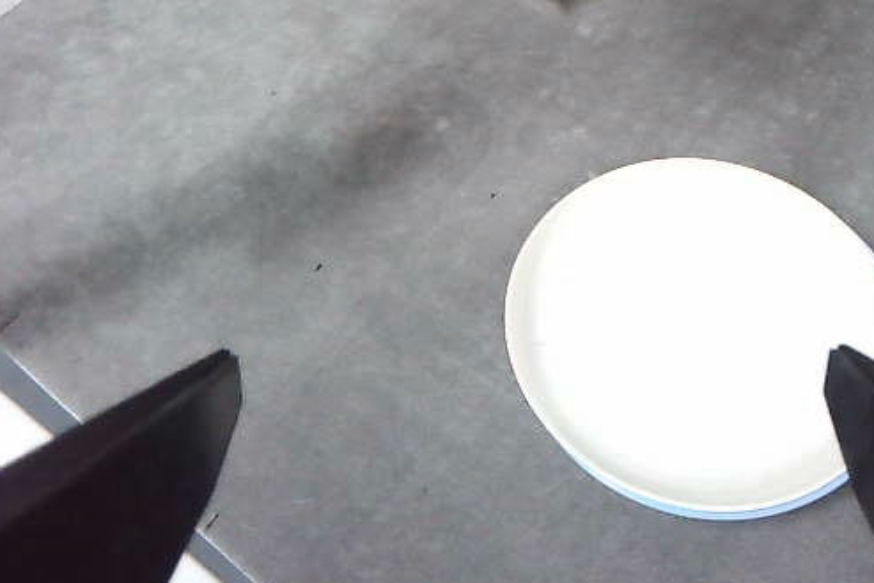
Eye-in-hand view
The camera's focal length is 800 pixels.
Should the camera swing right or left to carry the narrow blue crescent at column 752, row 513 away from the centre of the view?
left

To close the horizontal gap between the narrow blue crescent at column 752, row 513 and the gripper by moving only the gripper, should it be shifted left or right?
right

